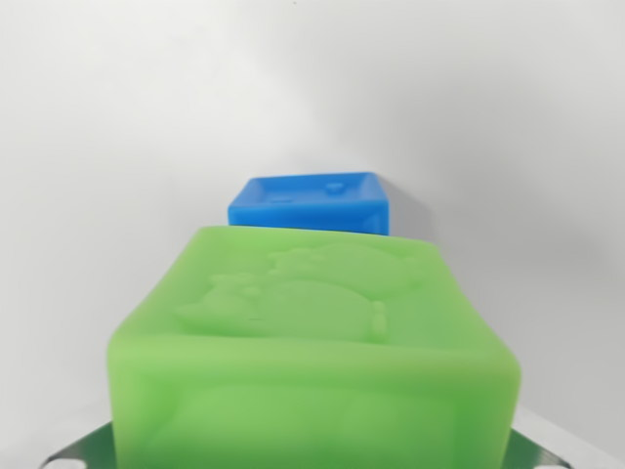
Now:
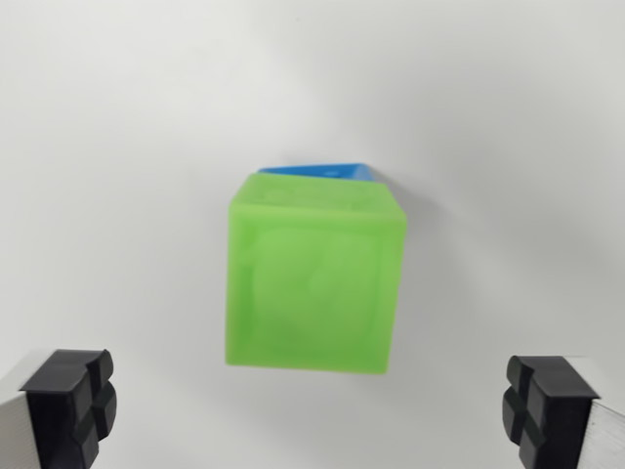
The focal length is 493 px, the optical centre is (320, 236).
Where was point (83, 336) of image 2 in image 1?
[51, 370]
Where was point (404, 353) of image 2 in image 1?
hidden
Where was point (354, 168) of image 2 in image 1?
[362, 177]
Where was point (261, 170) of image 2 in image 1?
[255, 179]
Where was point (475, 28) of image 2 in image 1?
[504, 15]
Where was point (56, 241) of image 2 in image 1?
[18, 263]
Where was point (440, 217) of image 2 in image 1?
[461, 235]
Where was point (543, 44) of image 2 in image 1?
[584, 34]
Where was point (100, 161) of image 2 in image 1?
[66, 171]
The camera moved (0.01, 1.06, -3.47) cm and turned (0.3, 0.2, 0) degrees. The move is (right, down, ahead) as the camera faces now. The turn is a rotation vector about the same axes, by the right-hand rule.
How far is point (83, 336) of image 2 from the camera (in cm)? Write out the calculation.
Same point in image 1: (51, 370)
Lens distortion: small
Without the rotation = (51, 370) rotated by (-0.3, -0.2, 0) degrees = (48, 373)
Shift in y = 373 - 336 = 37 px
Pixels from centre = 373 - 236 = 137 px
Depth = (focal length · move down - pixels from centre · move ahead) / shift = (493 · 1.06 - 137 · (-3.47)) / 37 = (522.58 - (-475.39)) / 37 = 997.97 / 37 = 27.0 cm
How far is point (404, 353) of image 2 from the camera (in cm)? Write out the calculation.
Same point in image 1: hidden, so can't triangulate
Depth ≈ 28.0 cm
